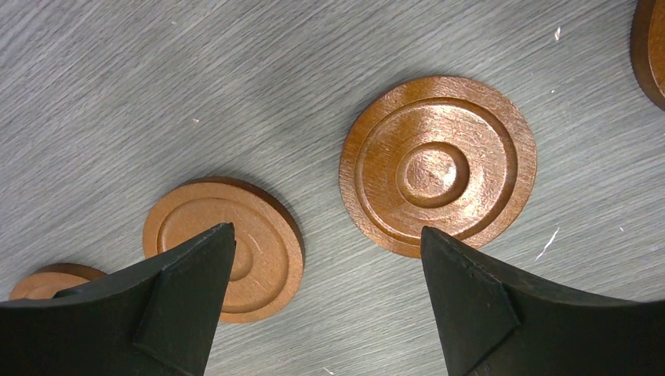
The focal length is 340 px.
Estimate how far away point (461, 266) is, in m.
0.10
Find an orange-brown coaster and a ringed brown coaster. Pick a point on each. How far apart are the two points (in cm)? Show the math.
Orange-brown coaster: at (59, 277), depth ≈ 24.6 cm
Ringed brown coaster: at (437, 164), depth ≈ 19.5 cm
Gap in the image plane ≈ 27.3 cm
Depth gap = 24.6 − 19.5 = 5.1 cm
Total distance = √(gap in the image plane² + depth gap²) = √(27.3² + 5.1²) = 27.8 cm
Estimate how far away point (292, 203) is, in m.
0.22
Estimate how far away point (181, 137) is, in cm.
20.8
